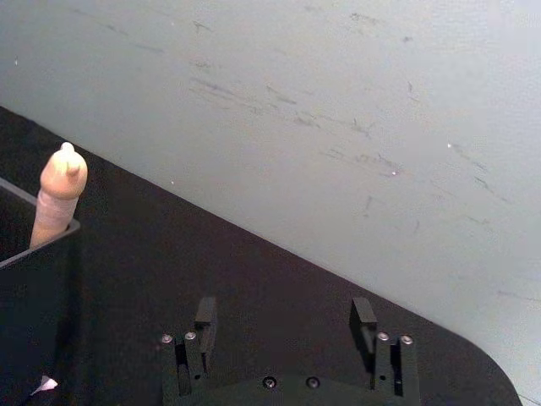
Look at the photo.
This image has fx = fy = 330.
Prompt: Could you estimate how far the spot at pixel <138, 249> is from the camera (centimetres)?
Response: I'd say 34.5 centimetres.

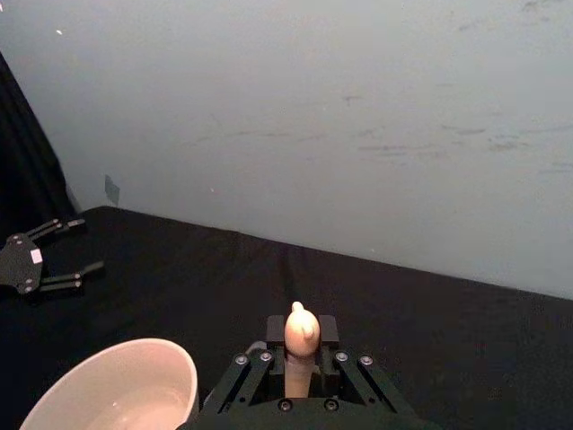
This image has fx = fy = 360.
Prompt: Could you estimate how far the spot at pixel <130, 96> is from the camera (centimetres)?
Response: I'd say 61.3 centimetres.

